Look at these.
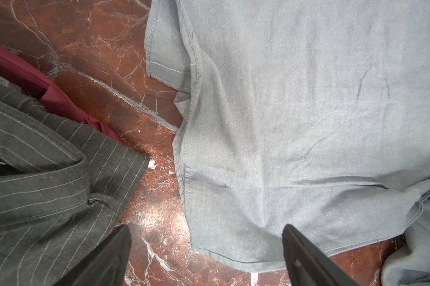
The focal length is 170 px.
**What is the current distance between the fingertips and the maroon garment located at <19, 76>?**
approximately 8.4 inches

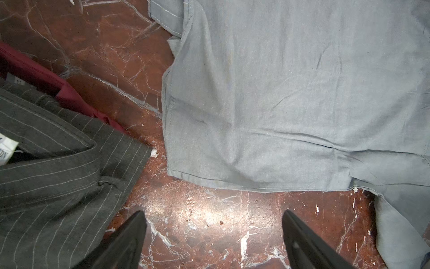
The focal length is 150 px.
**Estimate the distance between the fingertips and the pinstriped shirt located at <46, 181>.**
approximately 6.1 inches

